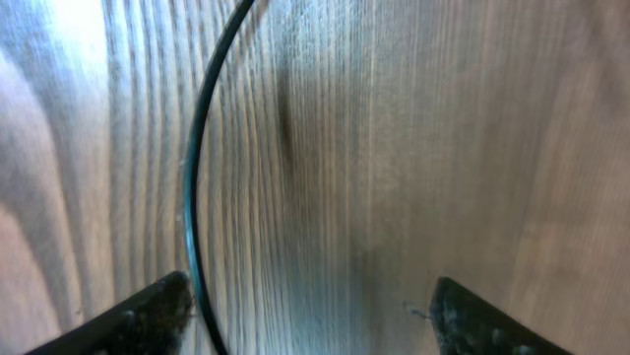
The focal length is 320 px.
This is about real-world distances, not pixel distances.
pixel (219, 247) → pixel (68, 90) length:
8.2 cm
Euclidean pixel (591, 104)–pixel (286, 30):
12.7 cm
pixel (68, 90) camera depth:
11.6 cm
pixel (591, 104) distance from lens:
13.0 cm
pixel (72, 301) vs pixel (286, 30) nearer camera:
pixel (286, 30)
